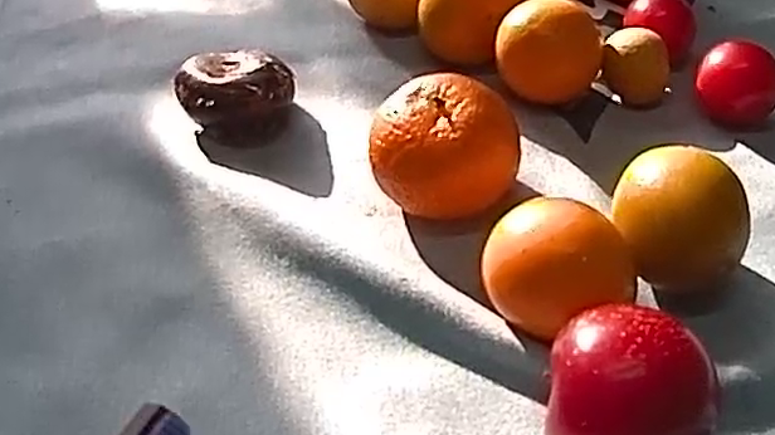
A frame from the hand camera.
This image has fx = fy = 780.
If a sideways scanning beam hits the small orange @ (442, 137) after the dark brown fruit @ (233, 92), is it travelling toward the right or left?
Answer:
right
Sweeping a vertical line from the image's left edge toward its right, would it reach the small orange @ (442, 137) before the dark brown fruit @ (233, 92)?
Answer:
no
